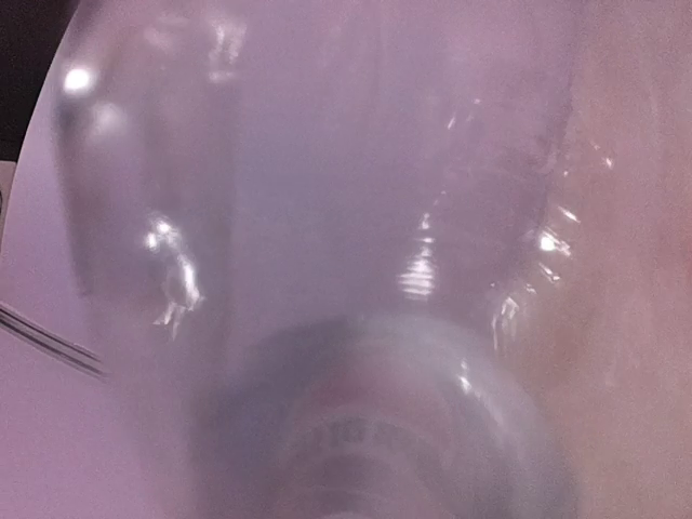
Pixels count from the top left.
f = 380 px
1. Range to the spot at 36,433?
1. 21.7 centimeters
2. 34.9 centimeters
2
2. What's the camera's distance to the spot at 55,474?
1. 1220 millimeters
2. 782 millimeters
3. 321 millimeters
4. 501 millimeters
3
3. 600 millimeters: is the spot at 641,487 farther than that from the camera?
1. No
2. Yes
1
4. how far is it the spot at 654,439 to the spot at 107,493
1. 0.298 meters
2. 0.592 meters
2
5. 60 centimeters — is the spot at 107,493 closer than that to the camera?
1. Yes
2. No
1
